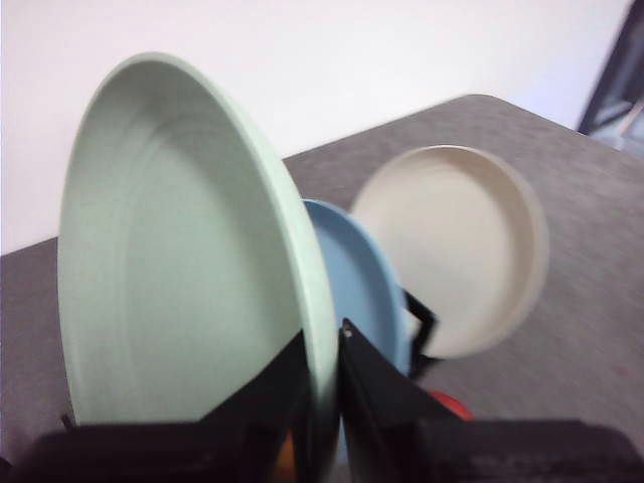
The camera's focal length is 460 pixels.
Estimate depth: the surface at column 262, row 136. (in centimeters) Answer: 12.3 centimeters
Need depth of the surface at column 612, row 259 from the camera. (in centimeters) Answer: 59.2 centimeters
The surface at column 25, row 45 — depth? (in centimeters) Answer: 44.7 centimeters
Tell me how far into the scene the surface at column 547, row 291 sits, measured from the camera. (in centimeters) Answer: 54.4 centimeters
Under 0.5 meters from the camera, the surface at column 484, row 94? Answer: No
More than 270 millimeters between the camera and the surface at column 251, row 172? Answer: No
